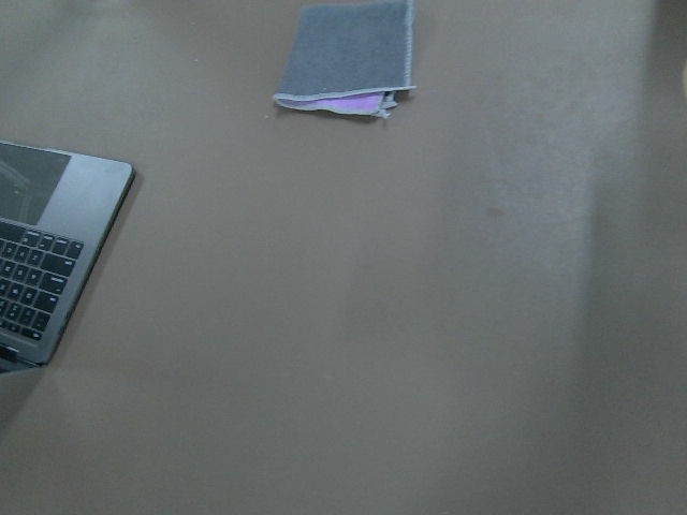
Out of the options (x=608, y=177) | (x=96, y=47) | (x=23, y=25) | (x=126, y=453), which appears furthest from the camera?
(x=23, y=25)

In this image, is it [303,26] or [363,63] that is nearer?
[363,63]

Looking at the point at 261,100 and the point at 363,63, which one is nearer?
the point at 363,63

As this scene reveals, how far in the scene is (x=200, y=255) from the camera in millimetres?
458

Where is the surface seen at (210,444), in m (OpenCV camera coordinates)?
(-0.106, 0.150, 0.393)

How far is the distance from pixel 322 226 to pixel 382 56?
17.6cm

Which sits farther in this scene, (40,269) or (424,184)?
(40,269)

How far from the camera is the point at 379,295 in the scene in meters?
0.40

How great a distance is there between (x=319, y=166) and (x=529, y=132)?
18.4cm

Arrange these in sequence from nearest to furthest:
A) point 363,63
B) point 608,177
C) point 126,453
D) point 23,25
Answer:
point 608,177, point 126,453, point 363,63, point 23,25

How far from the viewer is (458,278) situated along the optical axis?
386mm

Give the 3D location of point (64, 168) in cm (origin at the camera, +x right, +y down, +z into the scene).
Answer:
(-30.1, -9.3, 53.2)

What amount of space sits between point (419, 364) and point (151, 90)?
420 millimetres

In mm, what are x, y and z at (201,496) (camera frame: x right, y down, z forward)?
(-110, 185, 381)

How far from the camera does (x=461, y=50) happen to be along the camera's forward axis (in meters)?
0.46

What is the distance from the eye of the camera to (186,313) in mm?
440

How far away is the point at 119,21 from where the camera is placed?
610 millimetres

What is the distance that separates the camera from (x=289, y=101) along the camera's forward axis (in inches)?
18.98

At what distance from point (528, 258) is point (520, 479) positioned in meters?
0.16

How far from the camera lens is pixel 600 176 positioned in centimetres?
38.4

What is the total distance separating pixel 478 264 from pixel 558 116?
145 mm

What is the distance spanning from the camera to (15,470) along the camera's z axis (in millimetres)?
431

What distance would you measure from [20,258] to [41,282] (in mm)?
44
